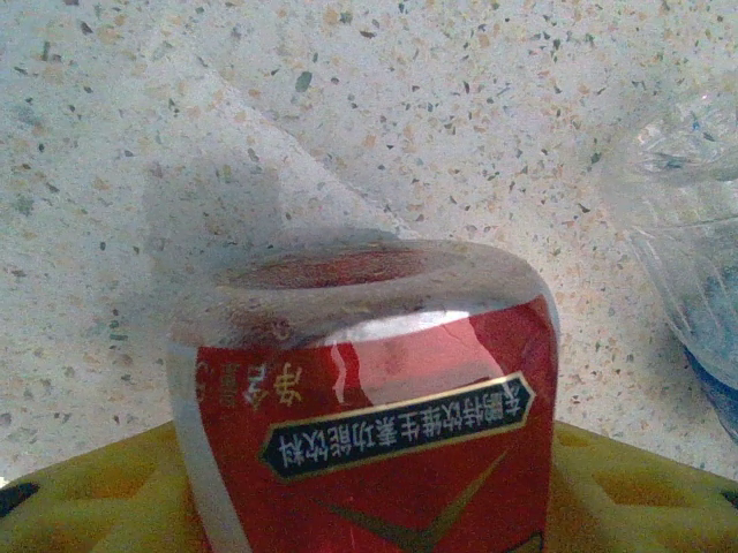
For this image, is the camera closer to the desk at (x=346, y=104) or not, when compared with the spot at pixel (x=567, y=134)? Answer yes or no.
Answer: yes
